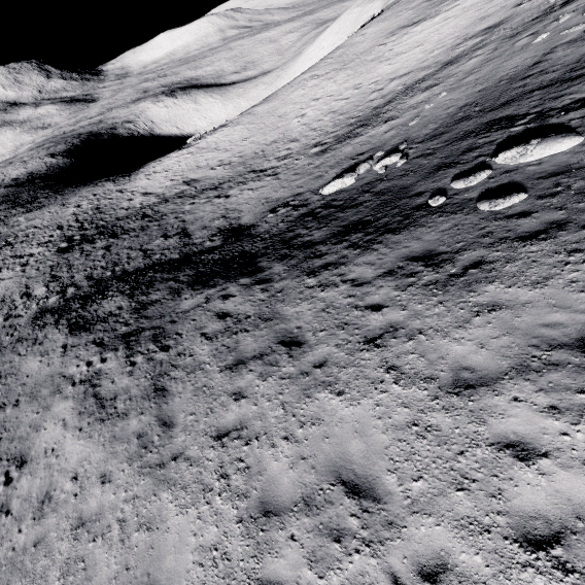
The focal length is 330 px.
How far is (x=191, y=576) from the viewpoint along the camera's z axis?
5884mm

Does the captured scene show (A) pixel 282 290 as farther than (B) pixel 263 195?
No

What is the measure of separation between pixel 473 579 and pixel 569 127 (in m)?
12.3

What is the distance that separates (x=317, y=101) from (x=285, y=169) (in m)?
15.2

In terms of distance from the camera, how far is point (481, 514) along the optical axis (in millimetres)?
4516

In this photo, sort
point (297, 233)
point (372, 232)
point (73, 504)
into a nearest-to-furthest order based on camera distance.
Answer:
point (73, 504)
point (372, 232)
point (297, 233)

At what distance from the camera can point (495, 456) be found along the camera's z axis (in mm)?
4865

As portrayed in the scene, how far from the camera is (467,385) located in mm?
5760

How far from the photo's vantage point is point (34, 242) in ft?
118

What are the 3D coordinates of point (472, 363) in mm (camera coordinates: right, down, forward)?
(3196, 1250, 5996)

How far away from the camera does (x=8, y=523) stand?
9226mm

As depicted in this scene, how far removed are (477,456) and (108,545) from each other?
768cm

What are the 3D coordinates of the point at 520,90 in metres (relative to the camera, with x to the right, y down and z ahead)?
(9.85, -8.78, 14.33)

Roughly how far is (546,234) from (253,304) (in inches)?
329

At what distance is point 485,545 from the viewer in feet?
14.1

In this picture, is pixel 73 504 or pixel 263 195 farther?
pixel 263 195

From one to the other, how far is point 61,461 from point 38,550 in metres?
2.54

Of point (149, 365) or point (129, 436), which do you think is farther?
point (149, 365)

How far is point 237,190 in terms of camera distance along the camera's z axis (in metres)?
28.5

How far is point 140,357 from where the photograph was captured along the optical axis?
12.7 m

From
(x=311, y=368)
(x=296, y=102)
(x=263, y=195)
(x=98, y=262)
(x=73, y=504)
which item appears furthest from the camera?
(x=296, y=102)

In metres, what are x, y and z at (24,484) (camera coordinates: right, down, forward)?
(-8.37, 5.97, 10.19)

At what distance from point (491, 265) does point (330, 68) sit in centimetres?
4360
